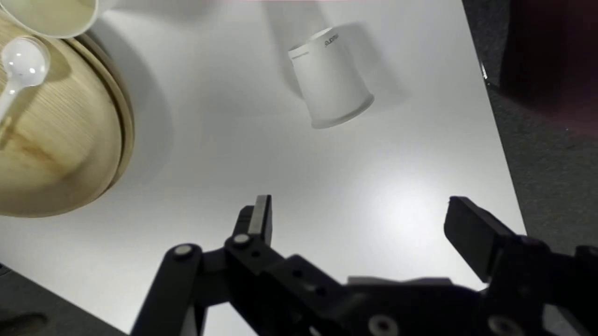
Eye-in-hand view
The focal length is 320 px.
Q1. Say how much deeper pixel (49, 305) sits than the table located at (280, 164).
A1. 48.1 inches

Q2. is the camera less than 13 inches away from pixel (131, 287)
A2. No

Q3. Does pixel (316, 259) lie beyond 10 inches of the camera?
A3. Yes

